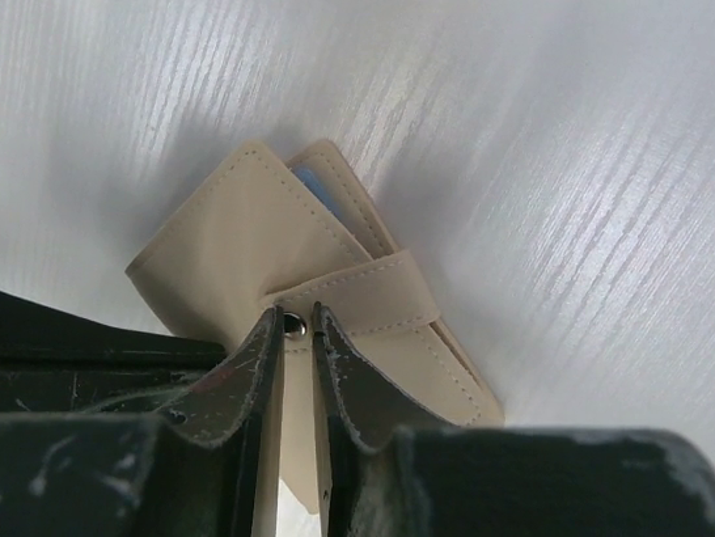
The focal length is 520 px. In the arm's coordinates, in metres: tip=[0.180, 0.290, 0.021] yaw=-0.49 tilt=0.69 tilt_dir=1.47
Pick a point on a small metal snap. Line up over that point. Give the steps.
Small metal snap: pixel (293, 322)
Spot straight below the gripper: (316, 298)
Error right in the picture: about -0.003 m
Error up in the picture: about -0.004 m
Picture right, in the arm's axes = (cos(yaw), sin(yaw)) = (cos(-0.49), sin(-0.49)) = (0.882, -0.471)
Picture up, in the arm's axes = (-sin(yaw), cos(yaw)) = (0.471, 0.882)
Move = error right * picture right + error up * picture up = -0.003 * (0.882, -0.471) + (-0.004) * (0.471, 0.882) = (-0.005, -0.002) m
Target = tip + move = (0.180, 0.290) + (-0.005, -0.002) = (0.175, 0.288) m
Distance to move = sqrt((-0.005)^2 + (-0.002)^2) = 0.005 m
Lined up to begin with (within 0.02 m)? 0.005 < 0.02, so yes
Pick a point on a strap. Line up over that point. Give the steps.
Strap: pixel (381, 295)
Spot straight below the gripper: (316, 298)
Error right in the picture: about 0.023 m
Error up in the picture: about 0.008 m
Picture right, in the arm's axes = (cos(yaw), sin(yaw)) = (cos(-0.49), sin(-0.49)) = (0.882, -0.471)
Picture up, in the arm's axes = (-sin(yaw), cos(yaw)) = (0.471, 0.882)
Move = error right * picture right + error up * picture up = 0.023 * (0.882, -0.471) + 0.008 * (0.471, 0.882) = (0.024, -0.004) m
Target = tip + move = (0.180, 0.290) + (0.024, -0.004) = (0.204, 0.286) m
Distance to move = sqrt(0.024^2 + (-0.004)^2) = 0.024 m
Lined up to begin with (within 0.02 m)? 0.024 >= 0.02, so no
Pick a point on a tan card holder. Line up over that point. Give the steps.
Tan card holder: pixel (253, 242)
Spot straight below the gripper: (316, 298)
Error right in the picture: about -0.016 m
Error up in the picture: about 0.020 m
Picture right, in the arm's axes = (cos(yaw), sin(yaw)) = (cos(-0.49), sin(-0.49)) = (0.882, -0.471)
Picture up, in the arm's axes = (-sin(yaw), cos(yaw)) = (0.471, 0.882)
Move = error right * picture right + error up * picture up = -0.016 * (0.882, -0.471) + 0.020 * (0.471, 0.882) = (-0.005, 0.025) m
Target = tip + move = (0.180, 0.290) + (-0.005, 0.025) = (0.175, 0.315) m
Distance to move = sqrt((-0.005)^2 + 0.025^2) = 0.025 m
Lined up to begin with (within 0.02 m)? 0.025 >= 0.02, so no
